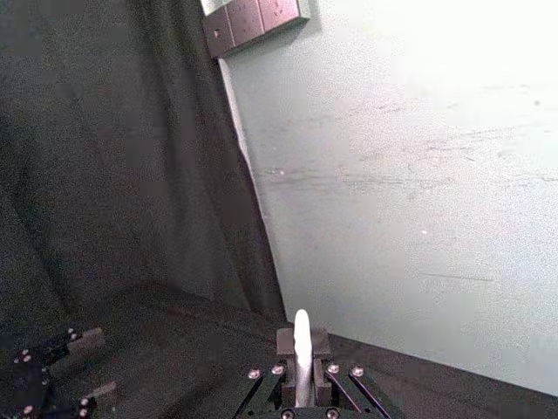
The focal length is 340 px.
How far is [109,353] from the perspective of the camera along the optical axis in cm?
56.8

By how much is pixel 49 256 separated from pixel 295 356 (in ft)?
2.42

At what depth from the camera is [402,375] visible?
1.261 feet

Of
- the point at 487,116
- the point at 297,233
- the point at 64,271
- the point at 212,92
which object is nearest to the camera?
the point at 487,116

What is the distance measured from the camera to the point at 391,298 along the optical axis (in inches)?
30.31

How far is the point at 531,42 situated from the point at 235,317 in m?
0.61

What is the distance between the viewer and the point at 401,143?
2.103 feet

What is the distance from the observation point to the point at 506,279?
0.61 m

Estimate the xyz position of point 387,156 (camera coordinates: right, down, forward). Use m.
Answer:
(0.211, -0.103, 0.666)

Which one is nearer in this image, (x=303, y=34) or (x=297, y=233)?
(x=303, y=34)

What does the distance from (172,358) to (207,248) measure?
398 millimetres

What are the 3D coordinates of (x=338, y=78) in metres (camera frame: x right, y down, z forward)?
(0.118, -0.258, 0.671)

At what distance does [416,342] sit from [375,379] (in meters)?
0.44

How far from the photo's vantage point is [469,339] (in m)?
0.69

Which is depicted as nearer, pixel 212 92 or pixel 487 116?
pixel 487 116

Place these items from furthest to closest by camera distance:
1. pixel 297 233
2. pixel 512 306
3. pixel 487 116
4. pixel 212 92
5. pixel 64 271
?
pixel 297 233 > pixel 212 92 > pixel 64 271 > pixel 512 306 > pixel 487 116

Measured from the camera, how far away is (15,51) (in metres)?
0.63

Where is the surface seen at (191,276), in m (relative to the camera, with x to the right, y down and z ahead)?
(-0.227, 0.173, 0.894)

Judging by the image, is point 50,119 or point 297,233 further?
point 297,233

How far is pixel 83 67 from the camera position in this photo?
694 millimetres

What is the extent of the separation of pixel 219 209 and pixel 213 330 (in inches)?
15.13

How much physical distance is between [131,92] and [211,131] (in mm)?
193

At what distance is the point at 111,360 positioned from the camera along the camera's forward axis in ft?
1.80
